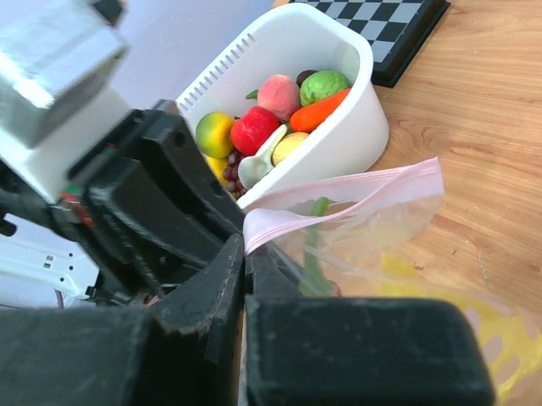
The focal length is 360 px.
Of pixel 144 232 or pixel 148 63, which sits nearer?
pixel 144 232

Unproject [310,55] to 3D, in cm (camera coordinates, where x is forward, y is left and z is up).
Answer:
(57.8, -6.2, 23.6)

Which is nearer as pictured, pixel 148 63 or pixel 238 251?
pixel 238 251

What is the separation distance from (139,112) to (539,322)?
380mm

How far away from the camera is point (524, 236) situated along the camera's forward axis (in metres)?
0.370

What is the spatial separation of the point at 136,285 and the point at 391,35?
20.34 inches

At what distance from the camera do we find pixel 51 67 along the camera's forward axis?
10.5cm

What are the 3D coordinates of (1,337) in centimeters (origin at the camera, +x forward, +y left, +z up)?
(3.2, 2.4, -1.2)

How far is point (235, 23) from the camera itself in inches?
33.63

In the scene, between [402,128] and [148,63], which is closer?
[402,128]

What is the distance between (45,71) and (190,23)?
2.560 ft

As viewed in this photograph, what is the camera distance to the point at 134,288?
0.195 meters

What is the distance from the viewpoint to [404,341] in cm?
3.2

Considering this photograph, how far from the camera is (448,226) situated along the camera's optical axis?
41.6 centimetres

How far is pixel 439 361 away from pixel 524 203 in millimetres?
431

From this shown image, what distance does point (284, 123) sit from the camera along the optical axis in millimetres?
582

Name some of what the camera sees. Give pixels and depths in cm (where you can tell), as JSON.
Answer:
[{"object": "pink zipper", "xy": [346, 201]}, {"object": "white basket", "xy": [346, 135], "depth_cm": 40.4}]

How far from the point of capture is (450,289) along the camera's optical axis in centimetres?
37.9
